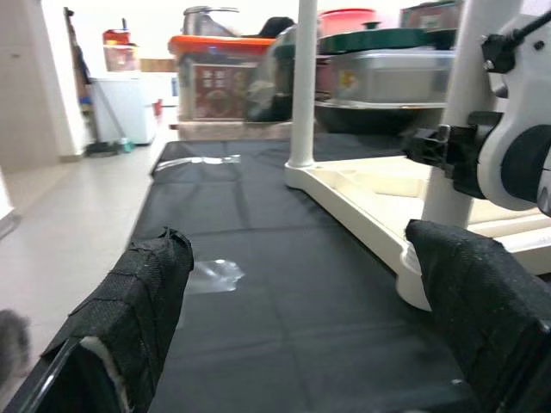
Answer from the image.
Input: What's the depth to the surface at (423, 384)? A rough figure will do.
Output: 9 inches.
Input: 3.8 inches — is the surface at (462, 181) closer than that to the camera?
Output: No.
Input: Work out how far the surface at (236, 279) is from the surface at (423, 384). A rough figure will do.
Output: 7 inches.
